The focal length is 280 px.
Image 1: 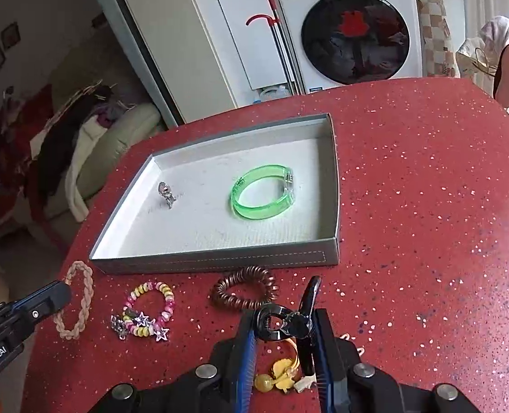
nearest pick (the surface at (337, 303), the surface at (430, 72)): the surface at (337, 303)
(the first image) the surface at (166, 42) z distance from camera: 95.1 cm
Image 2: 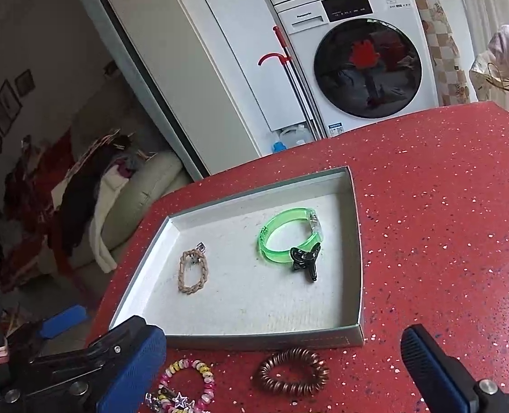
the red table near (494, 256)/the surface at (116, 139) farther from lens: the surface at (116, 139)
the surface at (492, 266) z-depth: 17.3 cm
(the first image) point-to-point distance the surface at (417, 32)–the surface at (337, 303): 135.3 cm
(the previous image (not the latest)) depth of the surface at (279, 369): 17.3 cm
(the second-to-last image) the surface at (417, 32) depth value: 94.9 cm
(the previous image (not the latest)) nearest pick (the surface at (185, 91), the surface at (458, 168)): the surface at (458, 168)
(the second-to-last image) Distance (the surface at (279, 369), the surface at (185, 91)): 117.4 cm
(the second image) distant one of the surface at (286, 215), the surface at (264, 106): the surface at (264, 106)
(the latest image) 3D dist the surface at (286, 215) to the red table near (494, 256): 23.7 cm
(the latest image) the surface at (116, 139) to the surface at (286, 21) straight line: 96.2 cm
